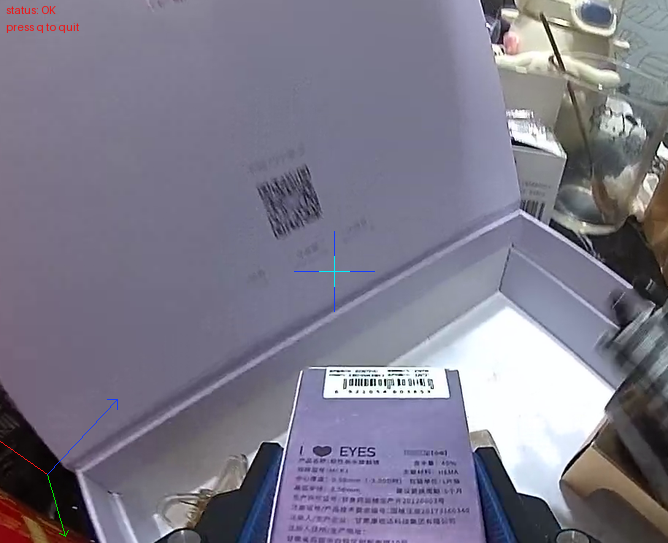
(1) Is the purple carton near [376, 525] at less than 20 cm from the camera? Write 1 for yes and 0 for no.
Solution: 1
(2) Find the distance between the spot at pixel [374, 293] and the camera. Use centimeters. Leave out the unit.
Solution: 17.0
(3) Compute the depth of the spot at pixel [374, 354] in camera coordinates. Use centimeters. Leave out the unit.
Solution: 19.2
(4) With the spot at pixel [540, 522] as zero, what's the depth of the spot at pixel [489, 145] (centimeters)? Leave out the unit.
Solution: 10.8
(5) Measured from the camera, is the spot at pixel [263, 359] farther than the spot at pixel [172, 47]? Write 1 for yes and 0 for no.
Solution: 1
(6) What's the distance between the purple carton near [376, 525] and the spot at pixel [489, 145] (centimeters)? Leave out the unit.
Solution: 15.7
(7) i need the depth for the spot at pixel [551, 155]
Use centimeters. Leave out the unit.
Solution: 22.0
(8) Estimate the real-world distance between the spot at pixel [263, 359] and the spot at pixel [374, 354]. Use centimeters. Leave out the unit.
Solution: 5.8
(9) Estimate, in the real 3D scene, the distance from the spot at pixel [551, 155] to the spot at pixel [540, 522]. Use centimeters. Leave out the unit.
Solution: 20.2
